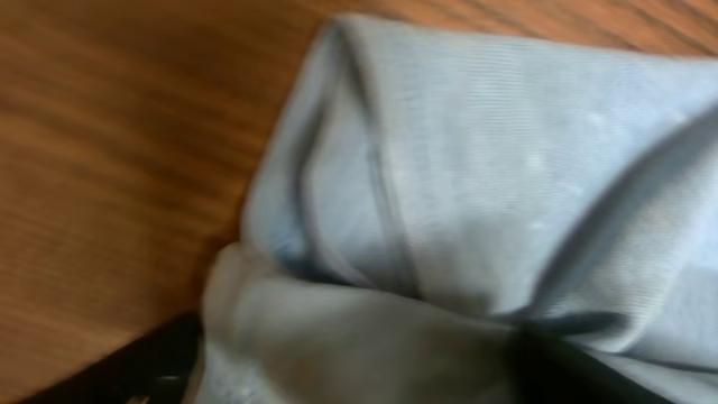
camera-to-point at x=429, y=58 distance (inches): 4
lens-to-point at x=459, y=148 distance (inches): 4
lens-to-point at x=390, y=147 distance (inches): 4
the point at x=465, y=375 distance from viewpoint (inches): 4
